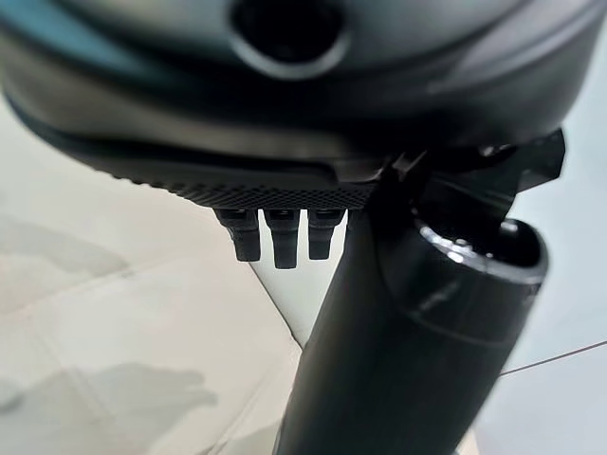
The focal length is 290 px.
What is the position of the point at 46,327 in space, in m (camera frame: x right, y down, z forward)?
(-0.195, 0.064, 0.206)

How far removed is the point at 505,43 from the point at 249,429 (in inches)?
14.05

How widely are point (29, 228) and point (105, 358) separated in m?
0.118

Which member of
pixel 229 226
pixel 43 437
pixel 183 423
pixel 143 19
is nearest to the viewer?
pixel 143 19

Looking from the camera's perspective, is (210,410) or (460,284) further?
(210,410)

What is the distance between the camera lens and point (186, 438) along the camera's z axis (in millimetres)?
250

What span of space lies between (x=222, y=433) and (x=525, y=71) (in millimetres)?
337

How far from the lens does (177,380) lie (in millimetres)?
264

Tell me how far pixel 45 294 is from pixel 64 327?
29 millimetres

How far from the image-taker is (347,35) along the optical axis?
1.65 inches

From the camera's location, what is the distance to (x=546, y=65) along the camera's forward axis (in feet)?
0.148

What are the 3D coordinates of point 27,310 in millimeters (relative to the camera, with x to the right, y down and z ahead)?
(-205, 51, 201)

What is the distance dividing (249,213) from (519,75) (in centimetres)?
9.4

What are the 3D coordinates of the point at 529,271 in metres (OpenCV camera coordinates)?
(0.040, 0.006, 0.054)

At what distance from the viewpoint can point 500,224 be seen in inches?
2.40

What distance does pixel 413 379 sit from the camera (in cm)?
6.0

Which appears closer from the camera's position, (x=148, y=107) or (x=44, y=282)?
(x=148, y=107)

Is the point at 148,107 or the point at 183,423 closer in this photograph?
the point at 148,107

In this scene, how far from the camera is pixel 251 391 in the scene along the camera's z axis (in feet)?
1.059

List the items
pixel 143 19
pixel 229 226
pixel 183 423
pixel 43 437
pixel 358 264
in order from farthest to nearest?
pixel 183 423 > pixel 43 437 > pixel 229 226 > pixel 358 264 > pixel 143 19

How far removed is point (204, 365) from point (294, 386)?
9.70 inches

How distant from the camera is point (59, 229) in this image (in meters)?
0.239

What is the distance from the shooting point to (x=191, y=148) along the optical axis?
55 millimetres
